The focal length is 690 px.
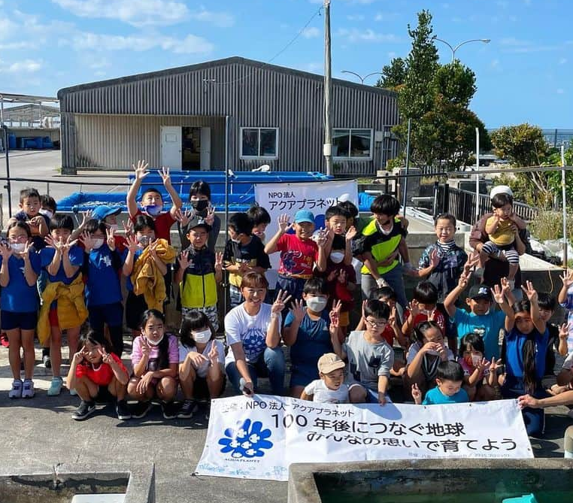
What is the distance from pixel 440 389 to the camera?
563 centimetres

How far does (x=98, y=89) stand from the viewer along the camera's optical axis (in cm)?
2844

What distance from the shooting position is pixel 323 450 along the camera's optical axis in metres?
5.17

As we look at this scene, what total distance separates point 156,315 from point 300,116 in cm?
2380

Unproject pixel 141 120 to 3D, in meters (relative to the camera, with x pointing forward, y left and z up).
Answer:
(30.78, 6.51, 5.88)

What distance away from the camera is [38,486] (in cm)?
368

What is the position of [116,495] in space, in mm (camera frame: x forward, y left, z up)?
(3629, 883, -1270)

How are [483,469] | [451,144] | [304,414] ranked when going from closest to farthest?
1. [483,469]
2. [304,414]
3. [451,144]

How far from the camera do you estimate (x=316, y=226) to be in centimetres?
811

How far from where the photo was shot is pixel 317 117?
28727 mm

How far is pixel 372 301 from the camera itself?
584 centimetres

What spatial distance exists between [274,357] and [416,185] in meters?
14.9

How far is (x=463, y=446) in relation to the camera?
5.31 metres

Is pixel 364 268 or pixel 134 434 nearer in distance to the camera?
pixel 134 434

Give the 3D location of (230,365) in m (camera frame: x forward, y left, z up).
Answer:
(6.03, 0.49, -0.98)

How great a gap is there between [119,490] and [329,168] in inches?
584

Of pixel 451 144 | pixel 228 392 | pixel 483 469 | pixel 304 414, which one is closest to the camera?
pixel 483 469

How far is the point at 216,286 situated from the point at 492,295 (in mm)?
2650

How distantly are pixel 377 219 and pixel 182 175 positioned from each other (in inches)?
393

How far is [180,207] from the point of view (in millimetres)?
7363

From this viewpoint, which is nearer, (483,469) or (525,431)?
(483,469)

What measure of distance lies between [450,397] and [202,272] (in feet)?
8.35
